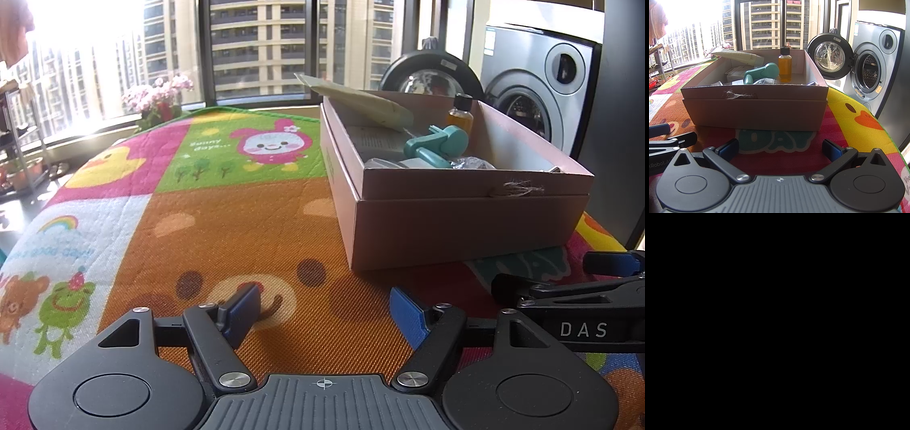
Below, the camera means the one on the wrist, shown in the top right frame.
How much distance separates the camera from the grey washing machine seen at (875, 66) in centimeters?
79.8 cm
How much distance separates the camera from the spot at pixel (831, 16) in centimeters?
143.9 cm
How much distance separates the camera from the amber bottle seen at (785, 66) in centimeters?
26.3 cm
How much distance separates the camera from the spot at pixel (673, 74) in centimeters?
176.0 cm
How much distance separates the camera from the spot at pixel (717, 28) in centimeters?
160.8 cm
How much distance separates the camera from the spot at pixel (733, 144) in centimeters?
11.4 cm
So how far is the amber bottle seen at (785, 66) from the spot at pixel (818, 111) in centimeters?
15.2 cm
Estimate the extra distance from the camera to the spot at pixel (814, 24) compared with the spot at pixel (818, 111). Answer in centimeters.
150.3 cm
